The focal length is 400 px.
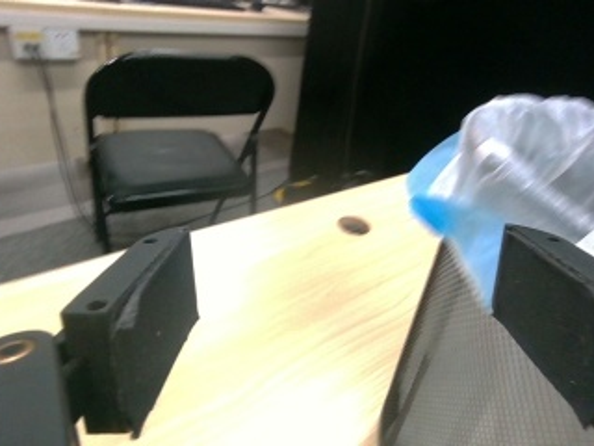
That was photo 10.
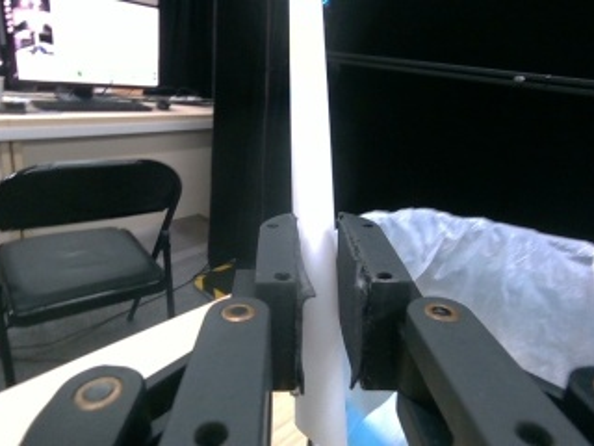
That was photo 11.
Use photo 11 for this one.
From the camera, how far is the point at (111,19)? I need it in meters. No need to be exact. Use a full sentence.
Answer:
The distance from the camera to the point at (111,19) is 1.6 metres.
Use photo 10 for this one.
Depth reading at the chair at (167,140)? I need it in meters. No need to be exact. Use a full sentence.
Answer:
Relative to the camera, the chair at (167,140) sits at a depth of 1.3 metres.
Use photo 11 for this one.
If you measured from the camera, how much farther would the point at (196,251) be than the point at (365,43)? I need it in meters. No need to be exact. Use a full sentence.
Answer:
Relative to the point at (365,43), the point at (196,251) is further back by 0.6 metres.
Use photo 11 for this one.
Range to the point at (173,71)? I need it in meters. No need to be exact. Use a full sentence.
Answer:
Along the camera's viewing axis, the point at (173,71) is 2.1 metres out.
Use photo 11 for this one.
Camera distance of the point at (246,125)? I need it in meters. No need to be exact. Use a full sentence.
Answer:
The range from the camera to the point at (246,125) is 1.6 metres.
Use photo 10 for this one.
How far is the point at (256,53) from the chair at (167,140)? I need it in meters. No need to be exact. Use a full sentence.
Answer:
The Euclidean distance from the point at (256,53) to the chair at (167,140) measures 0.7 metres.
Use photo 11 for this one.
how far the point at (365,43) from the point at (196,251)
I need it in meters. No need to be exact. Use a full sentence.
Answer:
The real-world distance between the point at (365,43) and the point at (196,251) is approximately 1.3 metres.
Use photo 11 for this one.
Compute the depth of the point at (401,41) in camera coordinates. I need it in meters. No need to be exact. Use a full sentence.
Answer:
From where the picture was taken, the point at (401,41) is about 1.4 metres away.
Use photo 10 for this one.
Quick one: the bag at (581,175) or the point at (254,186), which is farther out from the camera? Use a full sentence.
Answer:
Between the point at (254,186) and the bag at (581,175), the one lying at greater depth is the point at (254,186).
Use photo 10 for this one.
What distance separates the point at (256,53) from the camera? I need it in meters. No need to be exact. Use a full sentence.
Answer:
Relative to the camera, the point at (256,53) sits at a depth of 1.7 metres.
